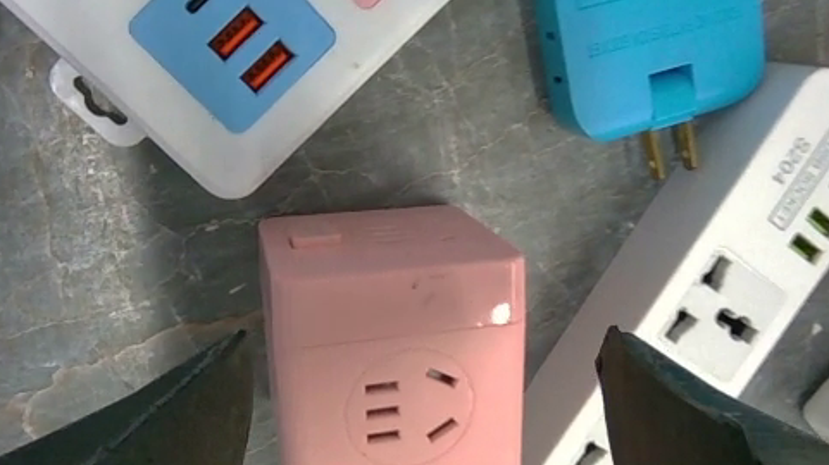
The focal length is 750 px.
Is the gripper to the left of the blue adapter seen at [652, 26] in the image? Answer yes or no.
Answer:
Yes
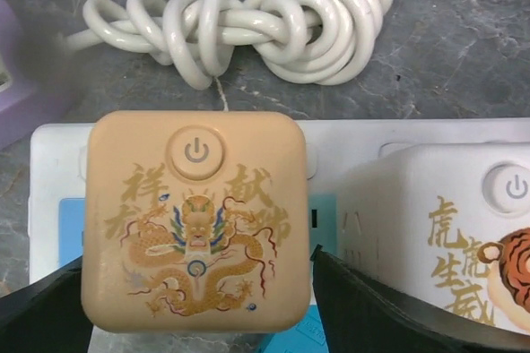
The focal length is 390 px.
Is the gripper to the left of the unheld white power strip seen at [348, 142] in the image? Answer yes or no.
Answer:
Yes
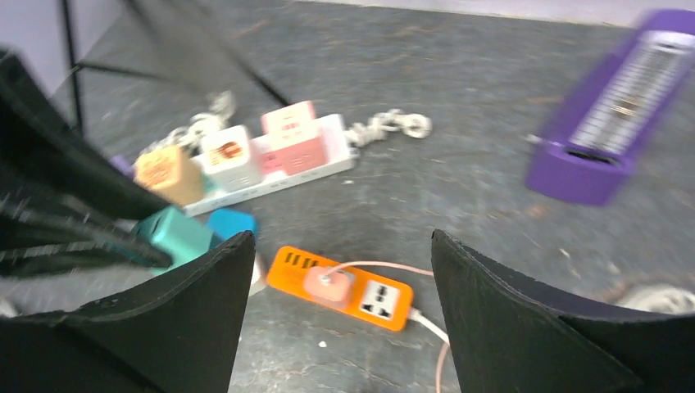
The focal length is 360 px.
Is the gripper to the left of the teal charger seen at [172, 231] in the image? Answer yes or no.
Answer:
No
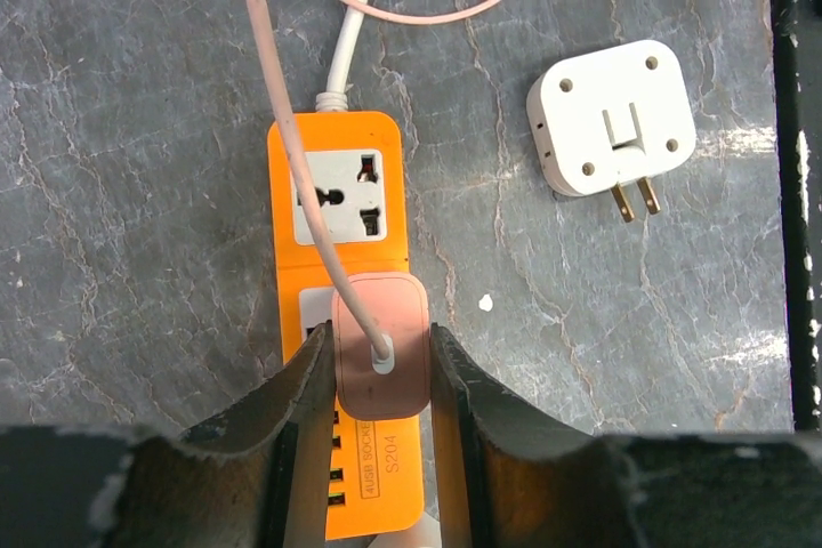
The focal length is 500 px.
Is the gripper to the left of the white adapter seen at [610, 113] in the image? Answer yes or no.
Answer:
Yes
